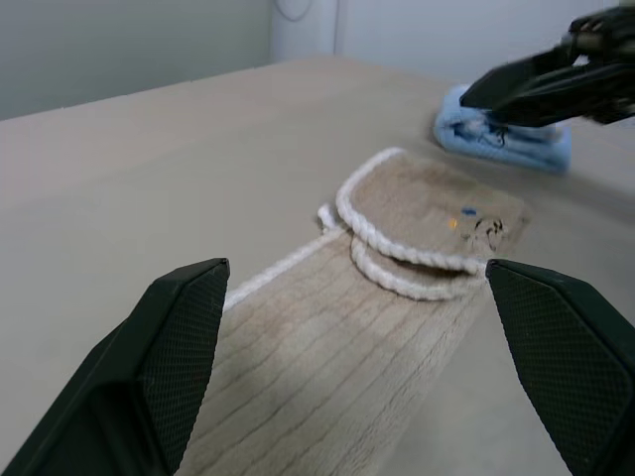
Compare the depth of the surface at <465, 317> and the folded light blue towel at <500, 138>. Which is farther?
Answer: the folded light blue towel at <500, 138>
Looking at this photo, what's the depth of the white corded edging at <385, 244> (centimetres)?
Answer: roughly 24.4 cm
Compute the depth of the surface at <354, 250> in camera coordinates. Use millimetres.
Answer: roughly 249 mm
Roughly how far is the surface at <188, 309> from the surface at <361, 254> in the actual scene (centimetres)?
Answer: roughly 17.7 cm
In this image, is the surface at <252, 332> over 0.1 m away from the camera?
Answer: yes
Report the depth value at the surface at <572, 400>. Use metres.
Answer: roughly 0.069 m
